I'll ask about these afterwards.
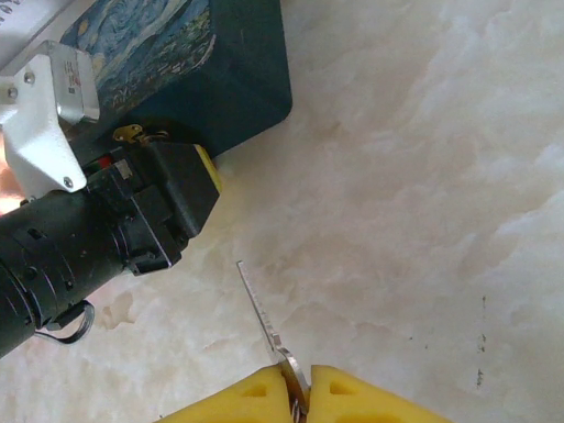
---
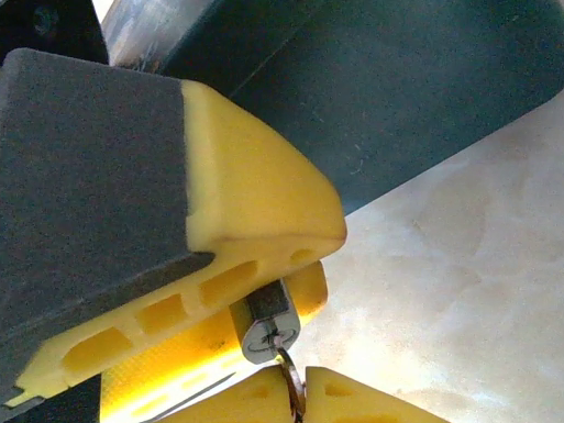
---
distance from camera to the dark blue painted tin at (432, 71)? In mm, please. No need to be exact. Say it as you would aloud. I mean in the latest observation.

Ninety-nine millimetres

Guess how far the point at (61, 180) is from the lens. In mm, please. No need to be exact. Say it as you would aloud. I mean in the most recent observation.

Sixty-nine millimetres

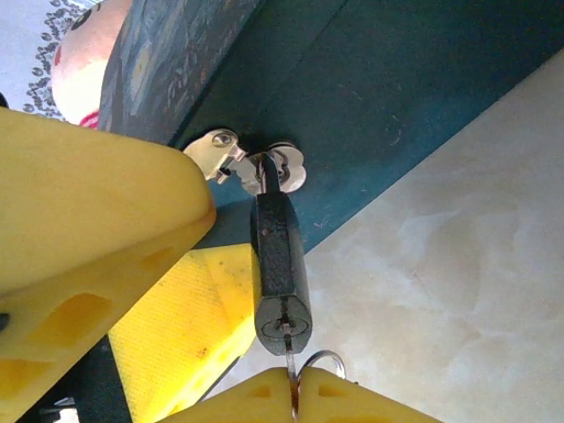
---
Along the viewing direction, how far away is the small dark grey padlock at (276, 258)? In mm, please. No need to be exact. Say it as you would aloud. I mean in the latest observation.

Ninety millimetres

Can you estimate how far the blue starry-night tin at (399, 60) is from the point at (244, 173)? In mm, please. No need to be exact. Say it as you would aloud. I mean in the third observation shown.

Forty-seven millimetres

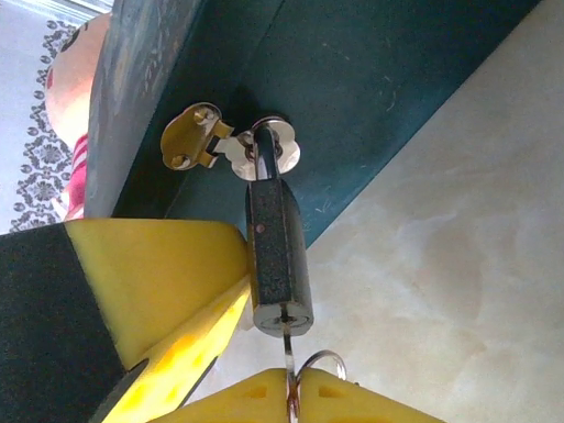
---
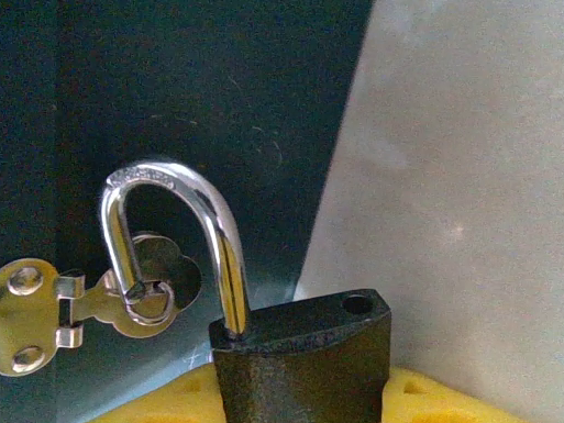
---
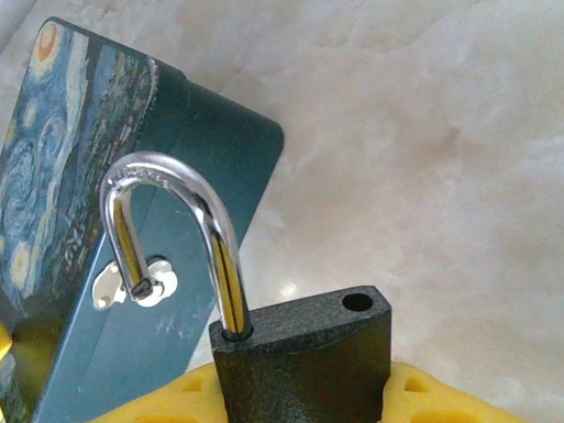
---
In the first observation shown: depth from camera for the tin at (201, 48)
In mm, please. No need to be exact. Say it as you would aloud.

Two hundred twenty-nine millimetres

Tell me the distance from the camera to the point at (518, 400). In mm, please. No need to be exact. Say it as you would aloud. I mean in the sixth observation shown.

One hundred thirty-one millimetres

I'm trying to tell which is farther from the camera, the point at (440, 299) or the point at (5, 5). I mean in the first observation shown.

The point at (5, 5)

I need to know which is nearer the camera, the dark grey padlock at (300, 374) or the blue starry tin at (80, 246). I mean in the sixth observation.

The dark grey padlock

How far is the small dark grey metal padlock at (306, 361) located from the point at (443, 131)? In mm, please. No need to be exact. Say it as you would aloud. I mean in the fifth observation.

Forty-nine millimetres

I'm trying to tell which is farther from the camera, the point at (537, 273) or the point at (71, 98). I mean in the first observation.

The point at (71, 98)

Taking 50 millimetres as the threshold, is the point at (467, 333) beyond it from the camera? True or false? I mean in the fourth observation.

True

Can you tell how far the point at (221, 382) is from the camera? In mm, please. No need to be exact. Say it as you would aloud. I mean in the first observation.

Two hundred fifty-nine millimetres

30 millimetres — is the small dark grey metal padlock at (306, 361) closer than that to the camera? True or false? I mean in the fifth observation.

False

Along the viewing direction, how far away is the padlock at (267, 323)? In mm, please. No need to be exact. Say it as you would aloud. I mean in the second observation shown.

Eighty-nine millimetres

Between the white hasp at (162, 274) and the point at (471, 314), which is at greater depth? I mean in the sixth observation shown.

The white hasp at (162, 274)

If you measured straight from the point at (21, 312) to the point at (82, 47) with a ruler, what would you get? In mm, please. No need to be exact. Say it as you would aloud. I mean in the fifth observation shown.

Forty-six millimetres

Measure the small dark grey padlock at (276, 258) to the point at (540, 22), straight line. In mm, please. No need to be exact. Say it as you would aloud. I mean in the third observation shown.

Eighty-two millimetres

